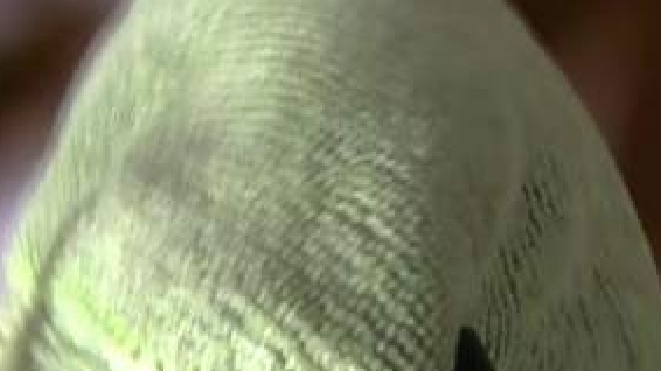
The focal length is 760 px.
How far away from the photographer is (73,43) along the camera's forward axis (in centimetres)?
28.3

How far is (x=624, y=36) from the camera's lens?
23.4 cm

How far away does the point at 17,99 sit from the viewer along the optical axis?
0.959 feet

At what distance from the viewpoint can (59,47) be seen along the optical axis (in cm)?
28.4

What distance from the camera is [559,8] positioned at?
238 mm
